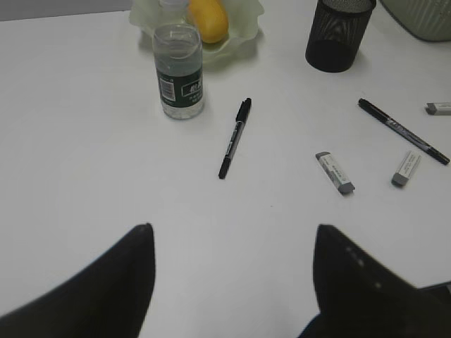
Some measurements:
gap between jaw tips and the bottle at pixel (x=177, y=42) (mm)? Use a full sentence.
The separation between the fingertips and the bottle at pixel (x=177, y=42) measures 319 mm.

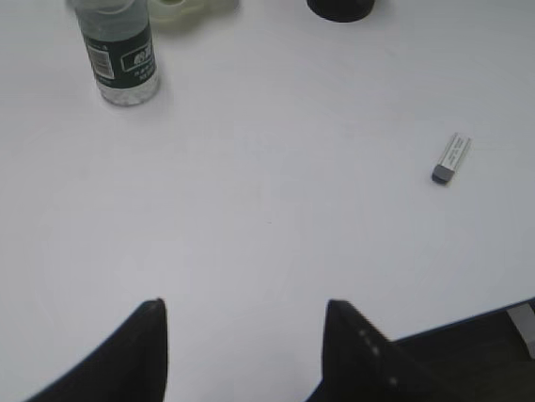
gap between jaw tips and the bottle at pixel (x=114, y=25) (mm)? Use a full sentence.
The separation between the fingertips and the bottle at pixel (x=114, y=25) measures 318 mm.

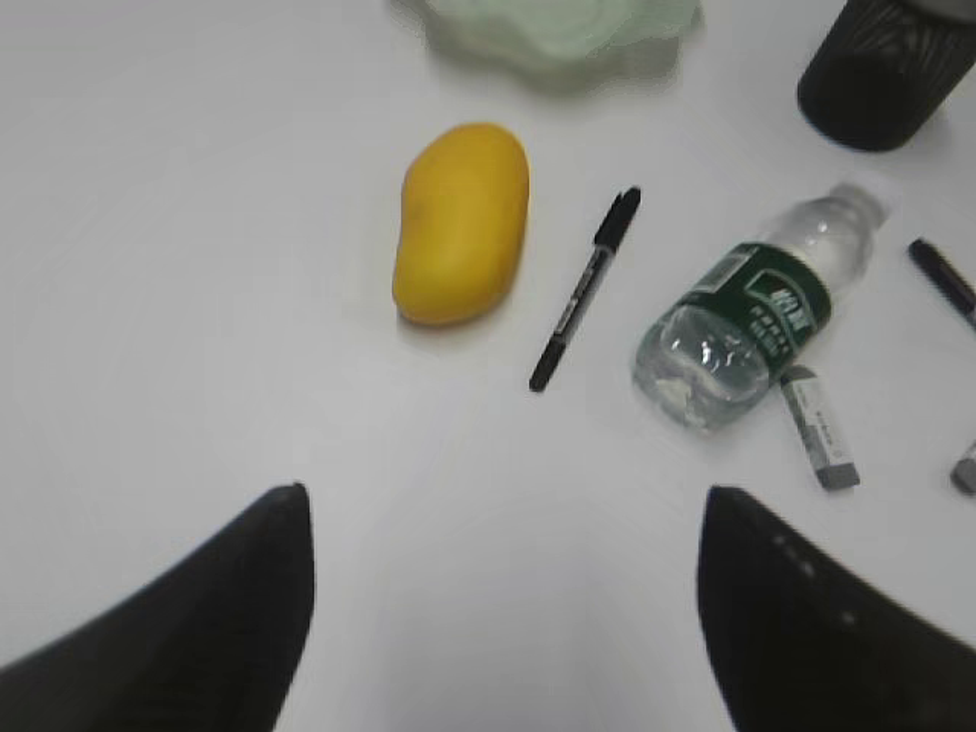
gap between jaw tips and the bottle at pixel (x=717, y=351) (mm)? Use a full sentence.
The separation between the fingertips and the bottle at pixel (x=717, y=351) measures 236 mm.

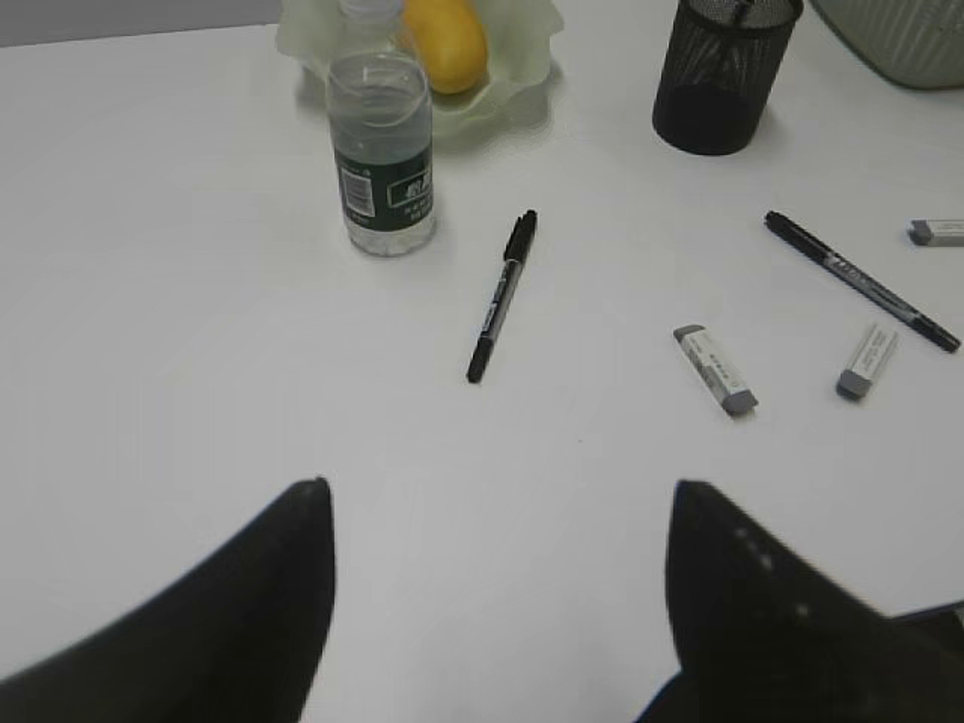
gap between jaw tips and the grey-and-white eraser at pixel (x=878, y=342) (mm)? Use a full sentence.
The separation between the fingertips and the grey-and-white eraser at pixel (x=878, y=342) measures 388 mm.

